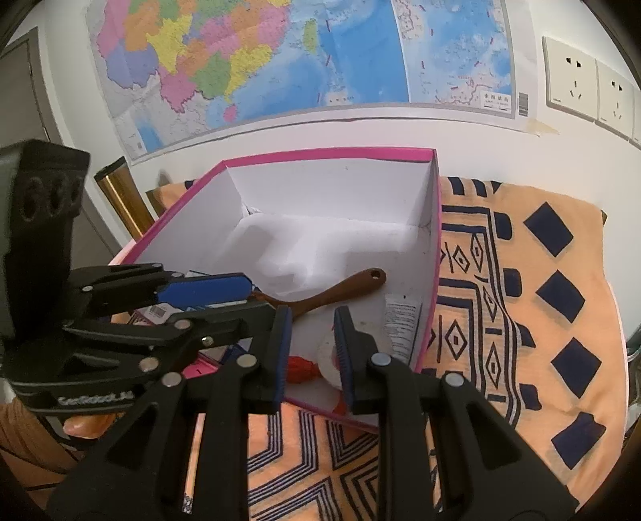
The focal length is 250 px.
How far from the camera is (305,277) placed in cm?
27.8

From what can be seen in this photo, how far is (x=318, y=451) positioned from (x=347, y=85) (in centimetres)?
37.4

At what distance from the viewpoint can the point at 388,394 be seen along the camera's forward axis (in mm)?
62

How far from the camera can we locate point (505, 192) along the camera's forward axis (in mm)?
214

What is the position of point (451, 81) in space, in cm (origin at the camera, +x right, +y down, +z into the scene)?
(15.4, -18.7, 18.9)

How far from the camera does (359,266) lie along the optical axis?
10.55 inches

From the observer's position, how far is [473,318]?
189mm

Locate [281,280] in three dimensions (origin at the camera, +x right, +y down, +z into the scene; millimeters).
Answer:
(-35, 33, 284)

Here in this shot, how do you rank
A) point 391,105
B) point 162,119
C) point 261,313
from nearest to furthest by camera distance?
point 261,313 → point 391,105 → point 162,119

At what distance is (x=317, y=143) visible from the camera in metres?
0.327

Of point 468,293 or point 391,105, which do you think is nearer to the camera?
point 468,293

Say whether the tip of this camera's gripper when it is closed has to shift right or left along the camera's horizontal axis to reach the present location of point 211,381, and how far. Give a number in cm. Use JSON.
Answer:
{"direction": "left", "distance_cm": 3.5}

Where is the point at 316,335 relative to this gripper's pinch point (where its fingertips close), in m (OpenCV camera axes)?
(0.004, 0.041, 0.092)

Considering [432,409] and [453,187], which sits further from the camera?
[453,187]

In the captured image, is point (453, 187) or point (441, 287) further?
point (453, 187)

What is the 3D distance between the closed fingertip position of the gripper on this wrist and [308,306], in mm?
111

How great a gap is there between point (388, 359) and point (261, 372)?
4.3 centimetres

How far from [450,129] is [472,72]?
0.080 m

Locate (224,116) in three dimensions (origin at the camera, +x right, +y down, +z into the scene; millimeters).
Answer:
(-145, -228, 351)

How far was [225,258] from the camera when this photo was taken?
1.110ft

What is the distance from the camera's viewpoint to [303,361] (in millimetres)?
192

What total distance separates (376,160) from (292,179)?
11.7 centimetres

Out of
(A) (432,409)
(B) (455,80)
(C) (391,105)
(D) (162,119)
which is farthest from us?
(D) (162,119)

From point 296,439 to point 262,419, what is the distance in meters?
0.036

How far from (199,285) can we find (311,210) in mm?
227

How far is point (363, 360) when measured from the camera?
8.0cm

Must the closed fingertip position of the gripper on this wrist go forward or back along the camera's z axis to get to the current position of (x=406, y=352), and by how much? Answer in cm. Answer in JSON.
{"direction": "forward", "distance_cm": 4.8}
